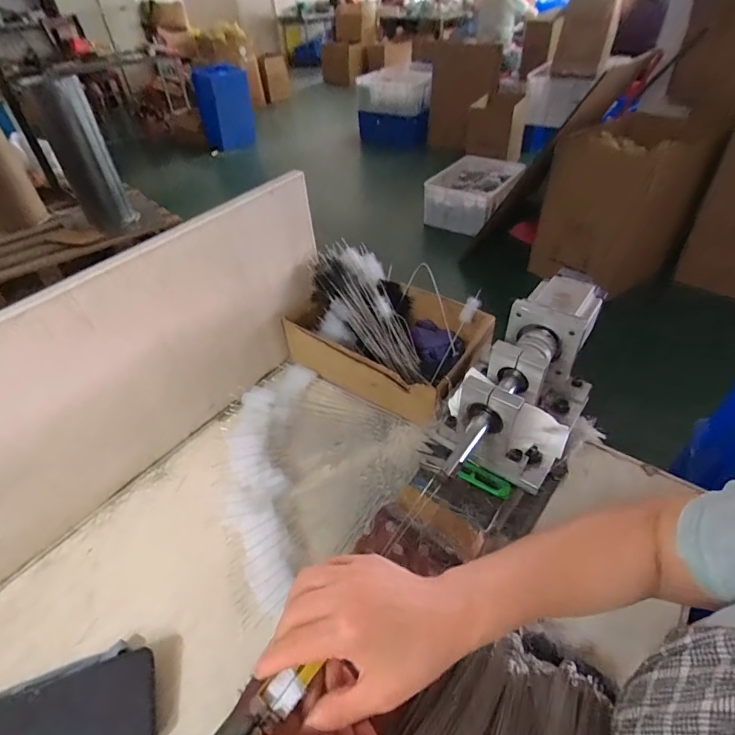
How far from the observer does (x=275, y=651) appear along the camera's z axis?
0.934ft

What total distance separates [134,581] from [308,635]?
32.7cm

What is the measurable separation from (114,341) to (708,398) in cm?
211.4

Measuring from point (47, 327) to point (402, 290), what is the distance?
1.618 feet

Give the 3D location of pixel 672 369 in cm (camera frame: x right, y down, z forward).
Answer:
(125.1, 0.9, 178.1)

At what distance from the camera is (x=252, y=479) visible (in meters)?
0.546

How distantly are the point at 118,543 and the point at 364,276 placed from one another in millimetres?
504

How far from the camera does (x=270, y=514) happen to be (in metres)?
0.520

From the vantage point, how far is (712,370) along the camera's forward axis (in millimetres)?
1750

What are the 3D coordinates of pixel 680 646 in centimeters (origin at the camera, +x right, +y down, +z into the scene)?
(19.3, 17.2, 26.8)

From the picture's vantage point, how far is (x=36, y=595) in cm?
49.0

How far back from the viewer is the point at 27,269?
2.276m

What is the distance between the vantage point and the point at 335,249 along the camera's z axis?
723mm

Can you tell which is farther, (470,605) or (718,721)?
(470,605)

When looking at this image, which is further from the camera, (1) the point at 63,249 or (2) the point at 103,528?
(1) the point at 63,249

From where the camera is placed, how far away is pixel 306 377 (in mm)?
705

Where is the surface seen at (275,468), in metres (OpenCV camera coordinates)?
(-0.120, 0.131, 0.563)

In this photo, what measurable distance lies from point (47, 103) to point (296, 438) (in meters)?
2.532

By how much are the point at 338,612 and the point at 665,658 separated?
0.208 metres

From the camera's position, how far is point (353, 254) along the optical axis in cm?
71.6

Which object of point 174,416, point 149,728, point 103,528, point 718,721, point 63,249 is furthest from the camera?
point 63,249

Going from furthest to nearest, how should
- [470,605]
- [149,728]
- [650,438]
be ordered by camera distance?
[650,438] → [149,728] → [470,605]

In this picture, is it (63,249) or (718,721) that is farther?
(63,249)
